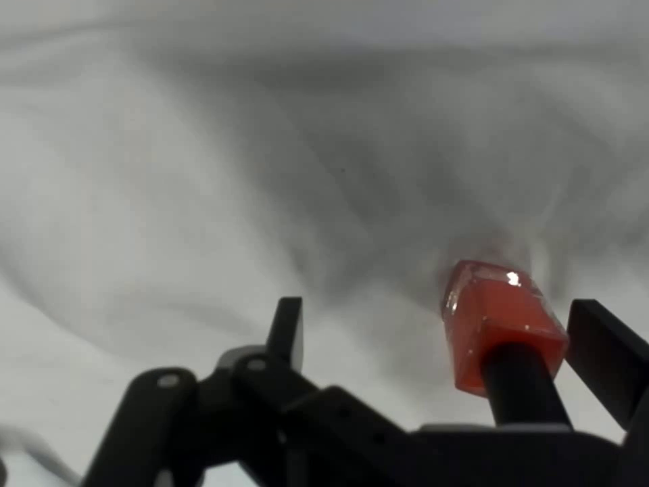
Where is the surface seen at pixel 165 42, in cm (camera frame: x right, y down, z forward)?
(-5.1, -6.5, 16.2)

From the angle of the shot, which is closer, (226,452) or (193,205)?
(226,452)

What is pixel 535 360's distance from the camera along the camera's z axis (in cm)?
13.4

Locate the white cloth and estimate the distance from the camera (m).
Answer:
[110, 237], 0.191 m

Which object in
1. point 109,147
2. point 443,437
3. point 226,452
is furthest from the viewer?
point 109,147

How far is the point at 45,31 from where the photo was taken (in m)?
0.17

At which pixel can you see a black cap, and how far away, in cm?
[522,385], 12.5 cm

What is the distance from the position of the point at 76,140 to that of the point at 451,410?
0.578 feet

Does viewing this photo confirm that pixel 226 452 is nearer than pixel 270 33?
Yes

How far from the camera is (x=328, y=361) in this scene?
20.1 centimetres

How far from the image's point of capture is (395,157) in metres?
0.17

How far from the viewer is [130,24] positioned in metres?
0.16

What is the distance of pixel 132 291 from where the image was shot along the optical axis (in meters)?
0.20

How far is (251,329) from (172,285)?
0.04 m

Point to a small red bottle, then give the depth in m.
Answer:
(503,318), 0.142 m

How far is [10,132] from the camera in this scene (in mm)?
180

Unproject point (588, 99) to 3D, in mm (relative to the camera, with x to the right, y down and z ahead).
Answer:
(83, -45, 153)

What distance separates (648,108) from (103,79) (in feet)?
0.58

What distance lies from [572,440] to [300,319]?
0.08 metres

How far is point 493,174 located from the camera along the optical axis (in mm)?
165
